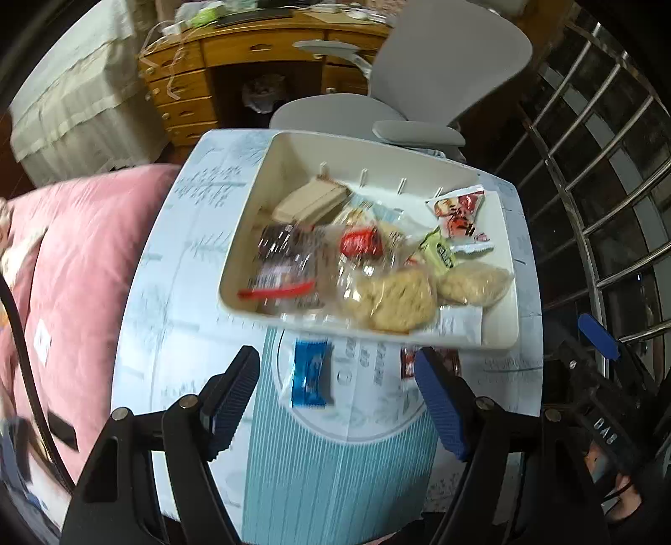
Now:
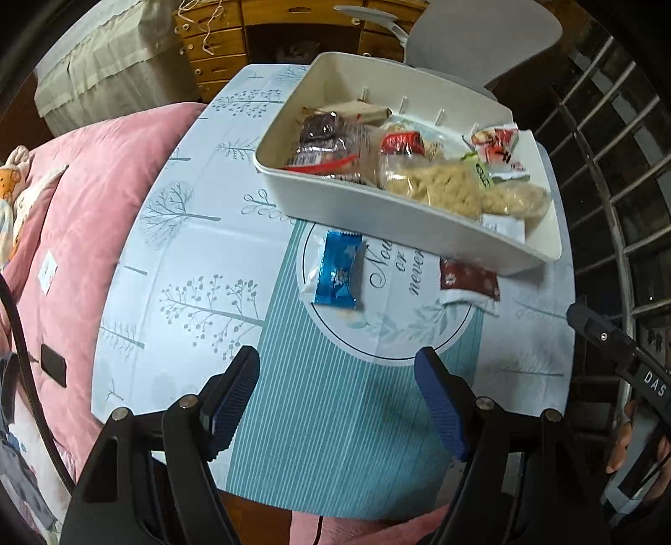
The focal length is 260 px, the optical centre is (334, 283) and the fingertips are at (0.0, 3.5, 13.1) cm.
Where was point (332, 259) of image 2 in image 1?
[302, 369]
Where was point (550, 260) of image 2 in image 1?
[506, 347]
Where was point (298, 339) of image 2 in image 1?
[282, 432]
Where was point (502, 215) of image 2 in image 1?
[461, 304]
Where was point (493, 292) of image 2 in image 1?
[453, 370]
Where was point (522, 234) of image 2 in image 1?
[479, 324]
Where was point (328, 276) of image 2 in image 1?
[300, 383]
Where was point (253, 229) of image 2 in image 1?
[230, 339]
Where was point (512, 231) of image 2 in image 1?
[468, 324]
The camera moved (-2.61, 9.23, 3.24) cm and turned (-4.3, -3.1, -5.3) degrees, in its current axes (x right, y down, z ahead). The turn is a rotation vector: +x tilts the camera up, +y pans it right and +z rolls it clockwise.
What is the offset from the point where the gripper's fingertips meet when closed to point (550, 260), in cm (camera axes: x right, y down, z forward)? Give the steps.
Same point in image 1: (506, 347)
Lens distortion: too large to triangulate
Depth by eye: about 19.0 cm
Right of the camera: about 21.3 cm
Down from the camera: about -2.3 cm
From the fingertips = (right, down, depth) - fingertips = (21.3, -2.3, 19.0) - (0.0, 3.5, 13.1) = (21.3, -5.8, 5.9) cm
Between the fingers? no
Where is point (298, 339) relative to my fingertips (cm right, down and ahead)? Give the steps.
Same point in image 1: (282, 432)
Lens distortion: too large to triangulate
Depth by eye: about 24.5 cm
Right of the camera: about -3.5 cm
Down from the camera: about 5.4 cm
From the fingertips = (right, down, depth) - fingertips = (-3.5, 5.4, 24.5) - (0.0, 3.5, 13.1) = (-3.5, 1.9, 11.4) cm
Between the fingers? no
